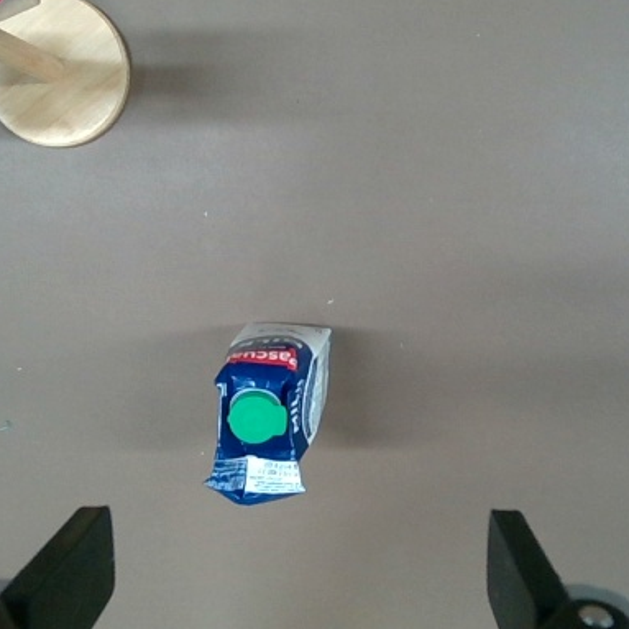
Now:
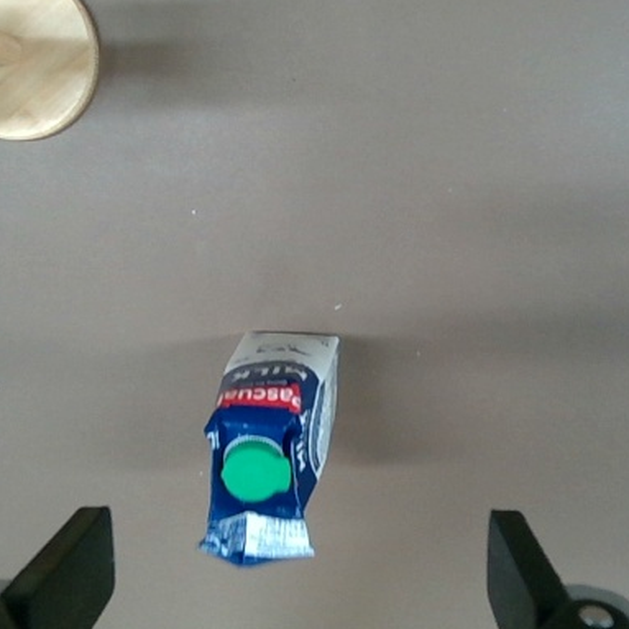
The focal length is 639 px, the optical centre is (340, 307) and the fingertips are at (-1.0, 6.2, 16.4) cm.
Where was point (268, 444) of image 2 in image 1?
[268, 394]
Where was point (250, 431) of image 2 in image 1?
[253, 384]
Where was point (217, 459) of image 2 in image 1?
[225, 405]
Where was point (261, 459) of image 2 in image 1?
[262, 406]
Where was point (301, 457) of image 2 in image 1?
[295, 420]
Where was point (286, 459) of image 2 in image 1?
[283, 406]
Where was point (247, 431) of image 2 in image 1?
[250, 384]
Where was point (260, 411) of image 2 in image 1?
[262, 368]
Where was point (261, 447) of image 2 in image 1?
[262, 396]
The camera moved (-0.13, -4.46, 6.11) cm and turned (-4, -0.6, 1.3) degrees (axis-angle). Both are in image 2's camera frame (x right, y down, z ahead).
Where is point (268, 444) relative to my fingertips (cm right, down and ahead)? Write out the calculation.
Match in image 1: (268, 394)
Lens distortion: small
With the camera's turn undone = (268, 394) rotated by (4, 0.6, -1.3) degrees = (277, 350)
Shift in y = 350 - 444 = -94 px
Pixels from centre = 350 - 307 = 43 px
Depth = (focal length * move down - pixels from centre * move ahead) / shift = (639 * (-4.46) - 43 * 6.11) / (-94) = (-2849.94 - 262.73) / (-94) = -3112.67 / (-94) = 33.1 cm
Right of the camera = (x - centre x) * depth / focal length = (268 - 340) * 33.1 / 639 = -3.7 cm
Down from the camera = (y - centre y) * depth / focal length = (444 - 307) * 33.1 / 639 = 7.1 cm
From the fingertips = (right, down, depth) - fingertips = (-3.7, 7.1, 33.1) - (-1.0, 6.2, 16.4) = (-2.7, 0.9, 16.7) cm
Would the fingertips close on that exact spot? no
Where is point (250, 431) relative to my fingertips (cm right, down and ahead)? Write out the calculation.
Match in image 1: (253, 384)
Lens distortion: small
With the camera's turn undone = (253, 384) rotated by (4, 0.6, -1.3) degrees = (262, 341)
Shift in y = 341 - 431 = -90 px
Pixels from centre = 341 - 307 = 34 px
Depth = (focal length * move down - pixels from centre * move ahead) / shift = (639 * (-4.46) - 34 * 6.11) / (-90) = (-2849.94 - 207.74) / (-90) = -3057.68 / (-90) = 34.0 cm
Right of the camera = (x - centre x) * depth / focal length = (250 - 340) * 34.0 / 639 = -4.8 cm
Down from the camera = (y - centre y) * depth / focal length = (431 - 307) * 34.0 / 639 = 6.6 cm
From the fingertips = (right, down, depth) - fingertips = (-4.8, 6.6, 34.0) - (-1.0, 6.2, 16.4) = (-3.8, 0.4, 17.6) cm
Would the fingertips close on that exact spot? no
